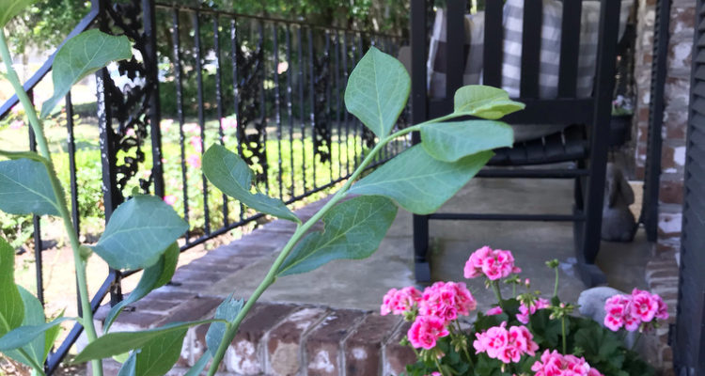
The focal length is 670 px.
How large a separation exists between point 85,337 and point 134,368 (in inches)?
59.8

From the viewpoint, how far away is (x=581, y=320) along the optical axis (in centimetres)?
145

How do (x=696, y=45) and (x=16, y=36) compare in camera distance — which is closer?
(x=696, y=45)

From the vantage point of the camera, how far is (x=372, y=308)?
1738 mm

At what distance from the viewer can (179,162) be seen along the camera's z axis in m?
4.70

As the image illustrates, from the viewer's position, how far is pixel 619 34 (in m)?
2.02

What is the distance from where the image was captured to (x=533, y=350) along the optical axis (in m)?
1.24

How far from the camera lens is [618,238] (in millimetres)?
2404

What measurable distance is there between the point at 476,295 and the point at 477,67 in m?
0.70

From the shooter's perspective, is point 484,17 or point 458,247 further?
point 458,247

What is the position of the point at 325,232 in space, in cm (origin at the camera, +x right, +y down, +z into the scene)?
(-2, 3, 42)

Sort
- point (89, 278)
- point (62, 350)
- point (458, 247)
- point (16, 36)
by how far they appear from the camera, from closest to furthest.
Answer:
point (62, 350)
point (458, 247)
point (89, 278)
point (16, 36)

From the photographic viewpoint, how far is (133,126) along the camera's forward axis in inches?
70.8

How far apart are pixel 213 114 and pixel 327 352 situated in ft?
34.4

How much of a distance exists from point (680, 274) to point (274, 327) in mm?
911

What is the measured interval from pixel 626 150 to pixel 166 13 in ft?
26.4

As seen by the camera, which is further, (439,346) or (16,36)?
(16,36)

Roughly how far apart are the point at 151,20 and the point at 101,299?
0.75m

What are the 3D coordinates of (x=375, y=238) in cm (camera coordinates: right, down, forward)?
(1, 3, 41)

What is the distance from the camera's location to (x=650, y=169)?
7.79 feet

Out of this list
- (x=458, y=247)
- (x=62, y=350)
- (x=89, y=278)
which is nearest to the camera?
(x=62, y=350)

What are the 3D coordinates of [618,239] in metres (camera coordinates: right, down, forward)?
(0.96, 0.19, 2.41)

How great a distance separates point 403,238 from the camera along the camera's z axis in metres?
2.53
